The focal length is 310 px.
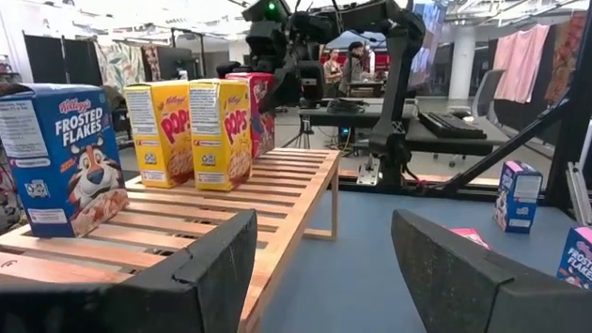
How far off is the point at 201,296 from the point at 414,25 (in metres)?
0.736

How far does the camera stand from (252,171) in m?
0.426

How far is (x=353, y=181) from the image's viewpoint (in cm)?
82.3

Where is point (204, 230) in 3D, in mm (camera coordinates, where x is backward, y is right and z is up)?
(-270, -81, -57)

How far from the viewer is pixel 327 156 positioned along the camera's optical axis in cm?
49.9

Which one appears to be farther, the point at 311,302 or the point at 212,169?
the point at 311,302

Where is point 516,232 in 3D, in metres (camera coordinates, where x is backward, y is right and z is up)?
(-0.567, 0.418, -0.125)

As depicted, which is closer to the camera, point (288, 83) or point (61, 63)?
point (288, 83)

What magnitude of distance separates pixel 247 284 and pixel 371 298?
0.381 m

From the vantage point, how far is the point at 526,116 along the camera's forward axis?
4.400m

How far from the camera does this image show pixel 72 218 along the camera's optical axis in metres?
0.247

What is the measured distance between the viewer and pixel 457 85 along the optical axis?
16.812 feet

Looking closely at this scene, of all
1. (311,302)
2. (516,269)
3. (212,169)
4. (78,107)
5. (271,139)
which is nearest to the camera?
(516,269)

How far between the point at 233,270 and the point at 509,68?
19.454ft

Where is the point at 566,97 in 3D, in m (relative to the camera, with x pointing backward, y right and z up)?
(-0.610, 0.550, 0.141)

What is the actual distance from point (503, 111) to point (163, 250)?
234.86 inches

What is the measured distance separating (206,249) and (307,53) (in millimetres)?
529

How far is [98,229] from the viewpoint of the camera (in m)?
0.270

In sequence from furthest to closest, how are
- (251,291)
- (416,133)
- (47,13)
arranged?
(47,13)
(416,133)
(251,291)

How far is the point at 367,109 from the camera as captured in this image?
1232 mm

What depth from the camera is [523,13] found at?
429.6 cm

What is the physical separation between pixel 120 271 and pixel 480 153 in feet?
3.708

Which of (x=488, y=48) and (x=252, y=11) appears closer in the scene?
(x=252, y=11)
